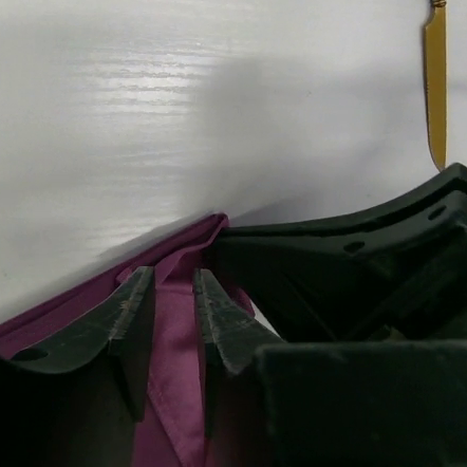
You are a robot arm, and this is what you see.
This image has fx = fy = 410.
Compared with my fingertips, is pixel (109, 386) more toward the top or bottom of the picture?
Bottom.
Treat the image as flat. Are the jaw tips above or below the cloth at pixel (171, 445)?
Above.
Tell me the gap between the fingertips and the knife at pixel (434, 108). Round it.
About 9 inches.
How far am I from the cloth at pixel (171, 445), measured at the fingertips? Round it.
About 6 inches.
